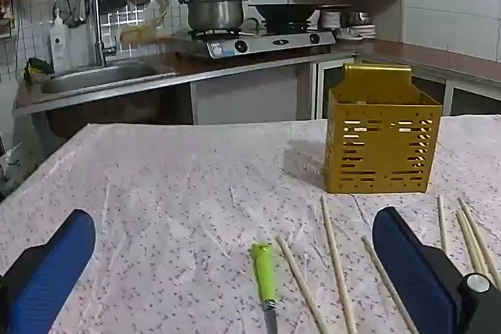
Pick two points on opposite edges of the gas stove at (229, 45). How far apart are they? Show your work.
True span ≈ 77.2 cm
Opposite edges: (172, 46), (332, 44)
Apparent span = √((332 − 172)² + (46 − 44)²) = 160 px
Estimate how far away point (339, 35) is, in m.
1.736
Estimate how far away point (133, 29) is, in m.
1.523
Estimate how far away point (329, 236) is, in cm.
34.2
